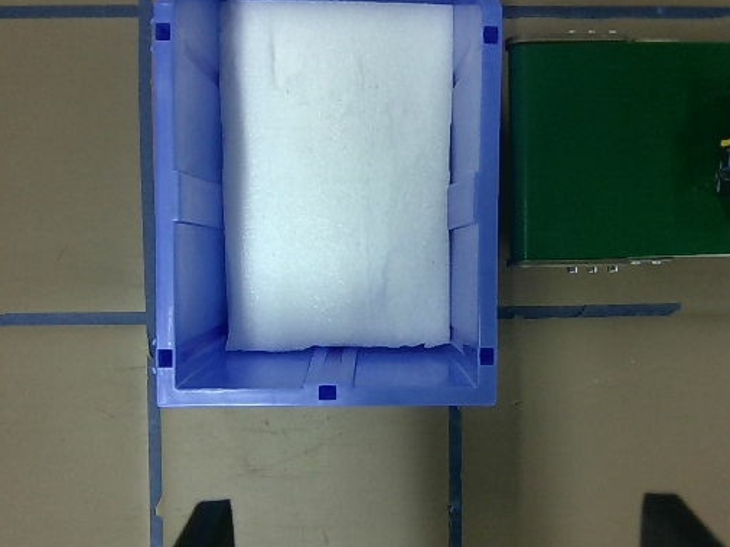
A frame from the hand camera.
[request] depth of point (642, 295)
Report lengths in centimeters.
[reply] About 53.9 centimeters.
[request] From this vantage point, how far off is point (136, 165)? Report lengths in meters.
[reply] About 0.528 meters.
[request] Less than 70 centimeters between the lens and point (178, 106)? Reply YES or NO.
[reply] YES.
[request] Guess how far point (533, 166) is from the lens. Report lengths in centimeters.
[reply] About 46.0 centimeters.
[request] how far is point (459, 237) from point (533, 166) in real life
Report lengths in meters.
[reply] About 0.070 meters.
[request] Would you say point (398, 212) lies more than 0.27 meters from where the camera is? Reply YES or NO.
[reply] YES.
